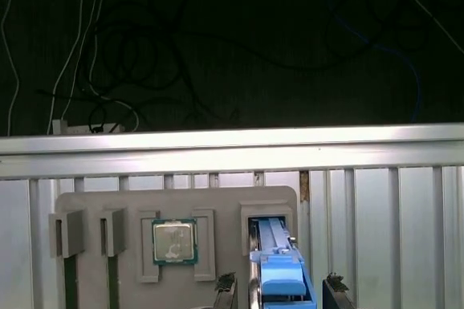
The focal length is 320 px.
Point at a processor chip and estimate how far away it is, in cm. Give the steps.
Position in the image: (173, 235)
Endpoints: (174, 219), (175, 263)
Size in pixels = sqrt((175 - 174)^2 + (263 - 219)^2) = 44 px
Real size: about 3.6 cm
Distance from the camera = focal length * real size / size in pixels = 320 * 3.6 / 44 = 26.2 cm
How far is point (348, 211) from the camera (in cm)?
28.2
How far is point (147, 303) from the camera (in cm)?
27.1
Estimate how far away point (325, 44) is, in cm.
112.7
